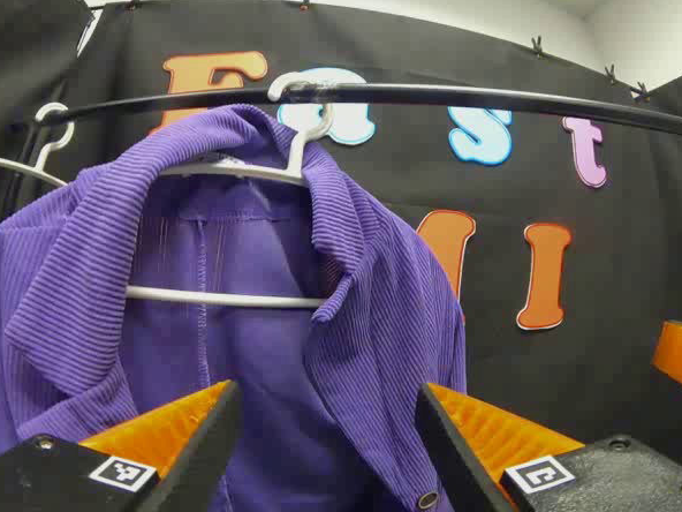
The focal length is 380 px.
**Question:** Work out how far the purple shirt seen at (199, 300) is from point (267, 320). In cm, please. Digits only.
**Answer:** 5

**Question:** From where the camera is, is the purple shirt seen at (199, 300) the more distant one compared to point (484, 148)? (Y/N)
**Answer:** N

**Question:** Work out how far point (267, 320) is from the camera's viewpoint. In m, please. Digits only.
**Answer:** 0.24

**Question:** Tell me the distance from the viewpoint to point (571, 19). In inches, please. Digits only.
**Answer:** 61

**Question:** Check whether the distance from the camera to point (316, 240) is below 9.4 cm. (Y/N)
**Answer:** N

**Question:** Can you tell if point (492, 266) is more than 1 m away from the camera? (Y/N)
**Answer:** N

